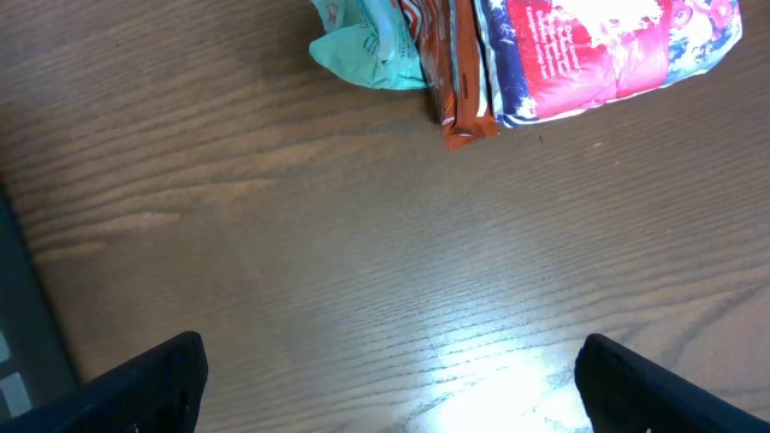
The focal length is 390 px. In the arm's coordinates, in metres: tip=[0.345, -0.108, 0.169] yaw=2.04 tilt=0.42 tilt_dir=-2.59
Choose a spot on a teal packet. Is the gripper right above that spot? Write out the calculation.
Teal packet: pixel (365, 49)
Going straight down, the gripper lands at: (394, 256)
Gap right in the picture ≈ -0.018 m
Gap up in the picture ≈ 0.124 m
Picture right, in the arm's axes = (cos(yaw), sin(yaw)) = (cos(2.04), sin(2.04)) = (-0.452, 0.892)
Picture up, in the arm's axes = (-sin(yaw), cos(yaw)) = (-0.892, -0.452)
Move = gap right × picture right + gap up × picture up = -0.018 × (-0.452, 0.892) + 0.124 × (-0.892, -0.452) = (-0.102, -0.072) m
New position = tip + move = (0.345, -0.108) + (-0.102, -0.072) = (0.243, -0.180) m
Length of the move = √((-0.102)² + (-0.072)²) = 0.125 m
Lined up (within 0.02 m)? 0.125 ≥ 0.02, so no
